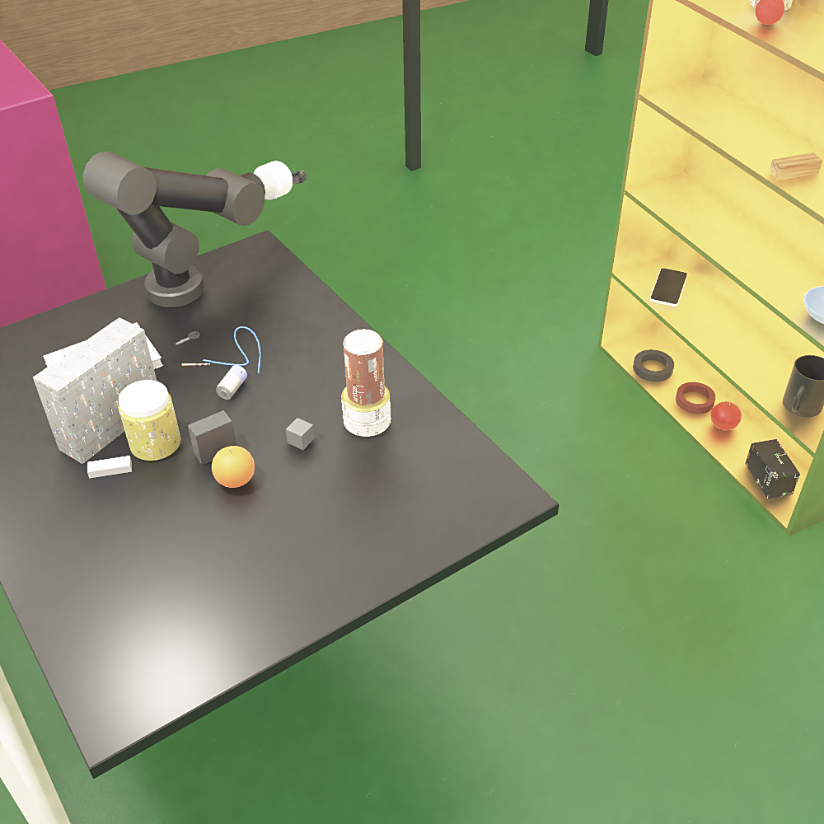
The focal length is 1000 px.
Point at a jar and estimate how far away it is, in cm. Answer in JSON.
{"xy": [149, 420], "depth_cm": 167.7}
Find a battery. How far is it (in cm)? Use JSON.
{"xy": [231, 382], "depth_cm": 184.8}
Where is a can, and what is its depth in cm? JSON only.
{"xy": [364, 367], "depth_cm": 167.4}
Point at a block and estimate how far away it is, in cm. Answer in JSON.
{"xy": [109, 466], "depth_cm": 171.4}
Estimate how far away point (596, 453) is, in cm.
265.0
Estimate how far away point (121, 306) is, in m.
2.07
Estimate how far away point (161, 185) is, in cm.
189.1
